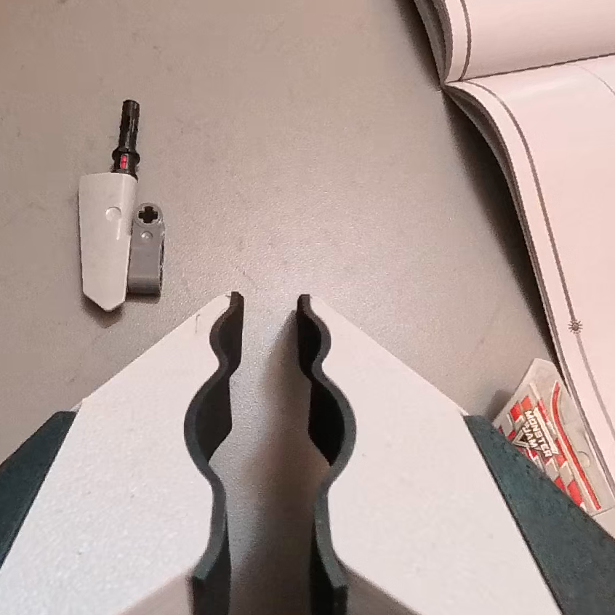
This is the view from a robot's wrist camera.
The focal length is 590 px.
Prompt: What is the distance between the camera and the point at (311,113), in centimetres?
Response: 18.1 cm

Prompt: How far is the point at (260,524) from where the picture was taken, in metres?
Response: 0.137 m

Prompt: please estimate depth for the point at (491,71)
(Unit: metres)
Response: 0.193 m

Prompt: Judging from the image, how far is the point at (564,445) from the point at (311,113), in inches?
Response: 4.5 in

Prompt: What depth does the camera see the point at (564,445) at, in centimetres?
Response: 14.2 cm

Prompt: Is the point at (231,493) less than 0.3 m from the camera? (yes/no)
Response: yes

